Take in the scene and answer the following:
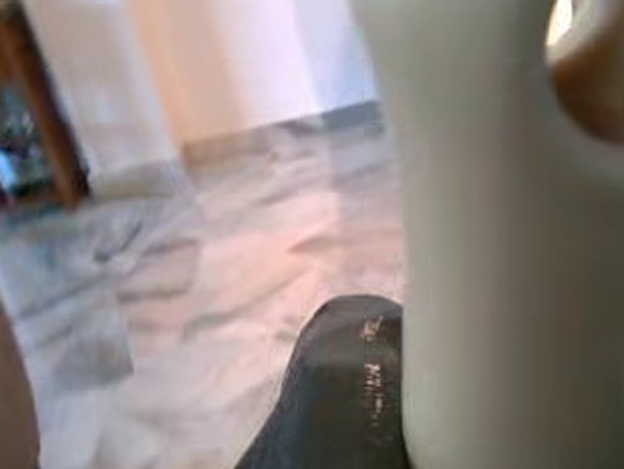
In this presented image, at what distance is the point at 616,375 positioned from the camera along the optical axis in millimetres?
55

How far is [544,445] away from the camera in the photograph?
0.057 meters

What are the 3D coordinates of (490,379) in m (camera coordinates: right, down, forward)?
(0.012, 0.010, 0.056)

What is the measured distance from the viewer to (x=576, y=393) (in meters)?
0.055

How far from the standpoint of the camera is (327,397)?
0.224ft

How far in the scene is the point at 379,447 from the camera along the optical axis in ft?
0.204

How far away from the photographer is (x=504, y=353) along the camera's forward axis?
5.5 cm

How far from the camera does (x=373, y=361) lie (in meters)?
0.071

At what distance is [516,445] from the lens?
57mm

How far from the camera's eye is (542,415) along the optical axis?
5.6 centimetres
